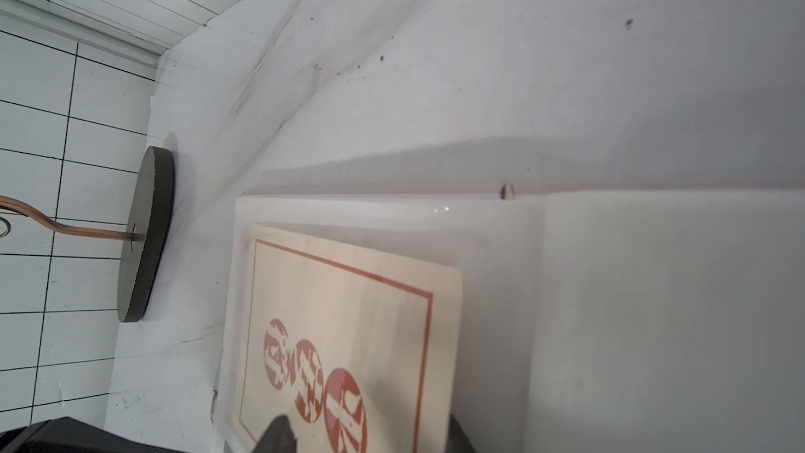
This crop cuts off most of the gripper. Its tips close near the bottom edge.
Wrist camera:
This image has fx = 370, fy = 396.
For a straight-on approach to the cream card near [350, 313], what lateral and vertical repositioning does the gripper need first? I'd say 0.4 cm left and 0.8 cm up.
How far ahead of the fingertips is the cream card near [350, 313], measured along the gripper's pointing direction? About 3.6 cm.
